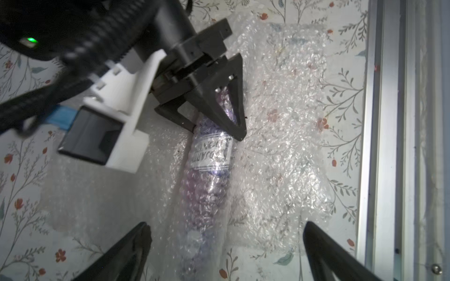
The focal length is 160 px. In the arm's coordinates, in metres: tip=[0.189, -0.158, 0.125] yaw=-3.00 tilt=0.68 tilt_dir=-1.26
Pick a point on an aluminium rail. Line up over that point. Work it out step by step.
Aluminium rail: pixel (389, 146)
Going straight down, the gripper lands at: (237, 199)
Gap right in the image ≈ 0.191 m
Gap up in the image ≈ 0.061 m
Image right, in the arm's axes = (cos(yaw), sin(yaw)) = (cos(-3.00), sin(-3.00)) = (-0.990, -0.141)
Image up, in the arm's axes = (-sin(yaw), cos(yaw)) = (0.141, -0.990)
Move = gap right × image right + gap up × image up = 0.191 × (-0.990, -0.141) + 0.061 × (0.141, -0.990) = (-0.180, -0.087) m
Target = tip + move = (0.189, -0.158) + (-0.180, -0.087) = (0.009, -0.245) m
Length of the move = √((-0.180)² + (-0.087)²) = 0.200 m
Lined up before moving (within 0.02 m)? 0.200 ≥ 0.02, so no
